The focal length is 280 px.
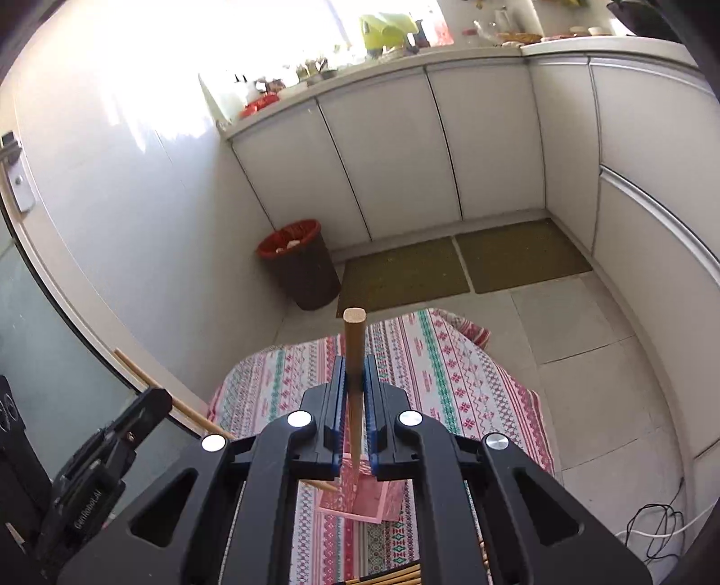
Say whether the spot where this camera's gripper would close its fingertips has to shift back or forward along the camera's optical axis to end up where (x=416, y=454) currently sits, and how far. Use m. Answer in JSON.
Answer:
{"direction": "back", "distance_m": 0.065}

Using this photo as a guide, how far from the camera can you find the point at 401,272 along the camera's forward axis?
3.590 feet

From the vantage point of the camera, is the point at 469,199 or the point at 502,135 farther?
the point at 469,199

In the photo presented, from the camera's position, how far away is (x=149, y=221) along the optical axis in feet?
1.855

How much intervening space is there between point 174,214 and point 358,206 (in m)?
0.700

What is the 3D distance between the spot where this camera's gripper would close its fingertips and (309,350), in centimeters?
44.5

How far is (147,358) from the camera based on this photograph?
42.0 centimetres

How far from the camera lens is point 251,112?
0.883 meters

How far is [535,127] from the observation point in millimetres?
736

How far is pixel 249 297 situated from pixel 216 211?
0.333 m

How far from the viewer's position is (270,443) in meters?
0.066

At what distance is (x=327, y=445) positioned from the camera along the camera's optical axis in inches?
2.74

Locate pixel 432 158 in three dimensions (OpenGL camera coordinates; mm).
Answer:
(287, 517, -912)

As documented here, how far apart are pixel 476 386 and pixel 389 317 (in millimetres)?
555

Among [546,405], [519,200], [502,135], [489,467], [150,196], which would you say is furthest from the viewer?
[519,200]

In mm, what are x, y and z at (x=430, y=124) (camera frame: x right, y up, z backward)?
(267, 615, -826)

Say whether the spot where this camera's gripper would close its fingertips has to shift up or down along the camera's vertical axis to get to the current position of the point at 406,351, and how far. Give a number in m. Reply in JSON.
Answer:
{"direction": "down", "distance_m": 0.059}

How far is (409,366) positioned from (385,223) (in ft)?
2.615

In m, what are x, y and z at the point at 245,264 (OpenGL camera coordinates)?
(-0.405, 0.122, -0.963)

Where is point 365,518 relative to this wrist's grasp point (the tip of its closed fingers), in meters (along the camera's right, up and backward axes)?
(0.009, -0.187, -0.085)

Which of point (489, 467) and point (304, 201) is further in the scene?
point (304, 201)

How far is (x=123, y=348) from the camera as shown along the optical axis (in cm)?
36.9

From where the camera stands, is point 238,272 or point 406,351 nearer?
point 406,351

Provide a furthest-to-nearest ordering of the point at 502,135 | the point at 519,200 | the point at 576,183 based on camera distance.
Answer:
1. the point at 519,200
2. the point at 502,135
3. the point at 576,183

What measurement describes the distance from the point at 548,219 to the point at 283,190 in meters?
1.182

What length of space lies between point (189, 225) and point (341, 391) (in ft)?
2.724

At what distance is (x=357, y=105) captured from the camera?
2.643 feet
